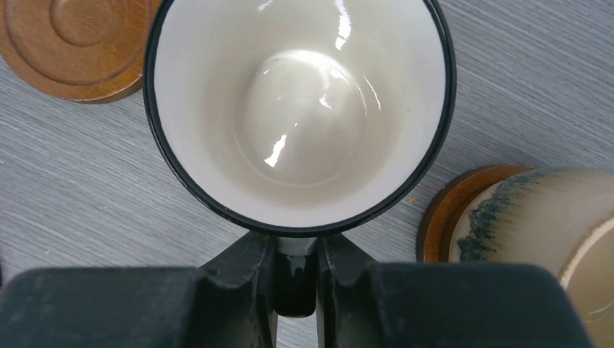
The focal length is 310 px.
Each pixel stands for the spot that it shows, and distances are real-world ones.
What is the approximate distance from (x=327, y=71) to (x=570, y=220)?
0.104m

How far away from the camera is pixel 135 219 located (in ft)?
0.675

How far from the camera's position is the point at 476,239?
5.70 inches

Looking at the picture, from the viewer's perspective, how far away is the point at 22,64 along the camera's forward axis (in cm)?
19.1

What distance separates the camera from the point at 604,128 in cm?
20.6

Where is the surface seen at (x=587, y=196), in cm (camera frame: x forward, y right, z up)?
(11.7, 10.8, -0.7)

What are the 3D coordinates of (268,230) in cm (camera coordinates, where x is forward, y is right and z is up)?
(8.5, -0.9, -1.4)

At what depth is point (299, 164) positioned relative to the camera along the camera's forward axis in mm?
111

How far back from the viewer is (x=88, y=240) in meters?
0.206

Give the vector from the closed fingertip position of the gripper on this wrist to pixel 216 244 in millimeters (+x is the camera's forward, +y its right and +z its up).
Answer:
(57, -55, -26)

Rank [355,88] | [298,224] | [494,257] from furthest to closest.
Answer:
[494,257] > [355,88] > [298,224]

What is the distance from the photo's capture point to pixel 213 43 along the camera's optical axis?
96 millimetres

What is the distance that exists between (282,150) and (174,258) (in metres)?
0.138

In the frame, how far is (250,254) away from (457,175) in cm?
16.7

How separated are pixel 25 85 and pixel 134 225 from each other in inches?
4.53

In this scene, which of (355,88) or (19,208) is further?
(19,208)

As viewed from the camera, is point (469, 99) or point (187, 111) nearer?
point (187, 111)

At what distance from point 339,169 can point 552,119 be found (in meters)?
0.184

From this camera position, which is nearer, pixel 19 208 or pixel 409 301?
pixel 409 301

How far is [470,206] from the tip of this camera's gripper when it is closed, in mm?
94

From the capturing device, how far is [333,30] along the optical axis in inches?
4.06

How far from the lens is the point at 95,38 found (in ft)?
0.639

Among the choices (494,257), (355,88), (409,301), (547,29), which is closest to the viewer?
(409,301)

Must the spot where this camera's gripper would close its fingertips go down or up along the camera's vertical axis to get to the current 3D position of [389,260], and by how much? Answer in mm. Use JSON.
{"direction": "down", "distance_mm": 37}

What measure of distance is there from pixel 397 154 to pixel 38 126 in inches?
9.12

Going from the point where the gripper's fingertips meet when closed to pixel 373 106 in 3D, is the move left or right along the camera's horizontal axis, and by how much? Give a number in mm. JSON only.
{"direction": "right", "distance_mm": 27}

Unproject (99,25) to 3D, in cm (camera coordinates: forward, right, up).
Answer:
(19.4, -12.8, 9.6)
